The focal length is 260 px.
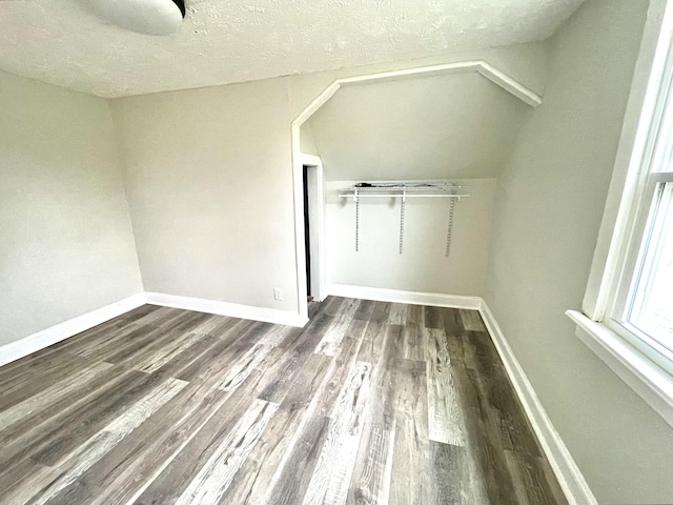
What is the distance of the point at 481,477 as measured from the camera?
1311mm

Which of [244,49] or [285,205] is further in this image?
[285,205]

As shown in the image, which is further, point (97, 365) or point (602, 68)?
point (97, 365)

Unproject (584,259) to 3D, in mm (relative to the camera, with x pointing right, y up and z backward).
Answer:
(1186, -33, -1268)

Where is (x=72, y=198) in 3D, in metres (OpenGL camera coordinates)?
(-2.57, 0.53, -2.57)

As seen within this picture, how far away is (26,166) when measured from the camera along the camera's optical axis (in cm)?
226

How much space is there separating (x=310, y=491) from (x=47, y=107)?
142 inches

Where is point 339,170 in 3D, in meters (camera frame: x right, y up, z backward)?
(0.03, 0.97, -3.14)

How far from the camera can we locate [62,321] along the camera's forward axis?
257 centimetres

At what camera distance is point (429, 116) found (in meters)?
2.36

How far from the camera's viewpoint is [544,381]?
1.54m

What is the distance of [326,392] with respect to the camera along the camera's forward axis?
1874mm

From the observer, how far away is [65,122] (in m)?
2.48

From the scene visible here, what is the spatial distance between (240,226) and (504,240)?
256 cm

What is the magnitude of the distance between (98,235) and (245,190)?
170 cm

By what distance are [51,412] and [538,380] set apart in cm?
310

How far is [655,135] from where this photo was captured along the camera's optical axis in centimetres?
97

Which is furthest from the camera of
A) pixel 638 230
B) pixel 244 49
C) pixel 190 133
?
pixel 190 133

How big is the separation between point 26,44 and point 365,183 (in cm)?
283

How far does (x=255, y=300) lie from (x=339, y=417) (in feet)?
5.28

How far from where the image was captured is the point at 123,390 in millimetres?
1908

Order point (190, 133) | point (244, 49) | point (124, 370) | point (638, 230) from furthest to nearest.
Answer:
1. point (190, 133)
2. point (124, 370)
3. point (244, 49)
4. point (638, 230)

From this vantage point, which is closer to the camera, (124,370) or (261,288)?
(124,370)
